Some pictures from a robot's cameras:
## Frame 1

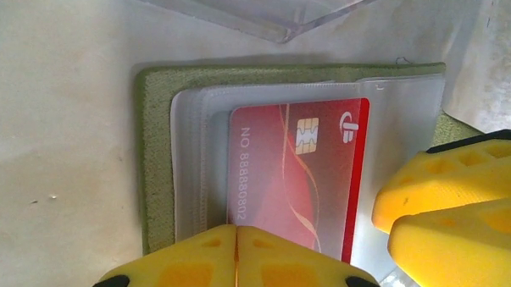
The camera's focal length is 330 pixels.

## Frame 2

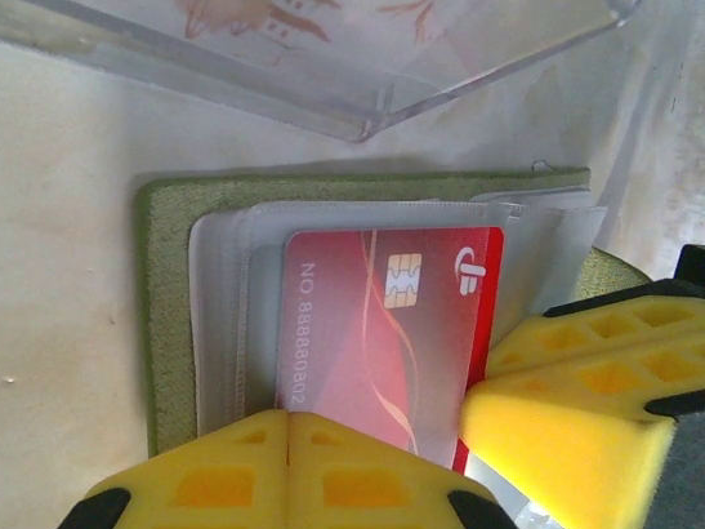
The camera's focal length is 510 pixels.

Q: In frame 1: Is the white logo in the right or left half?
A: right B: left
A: A: right
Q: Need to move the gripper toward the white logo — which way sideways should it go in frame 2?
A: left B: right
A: B: right
